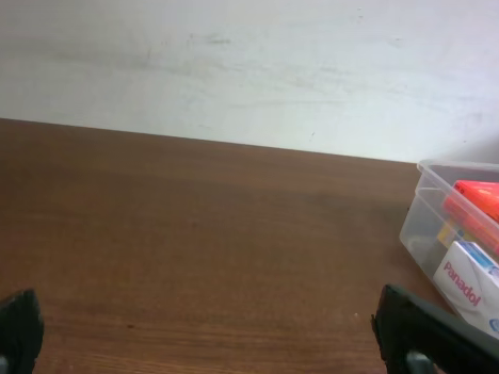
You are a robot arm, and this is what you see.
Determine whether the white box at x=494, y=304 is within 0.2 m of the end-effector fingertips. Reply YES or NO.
NO
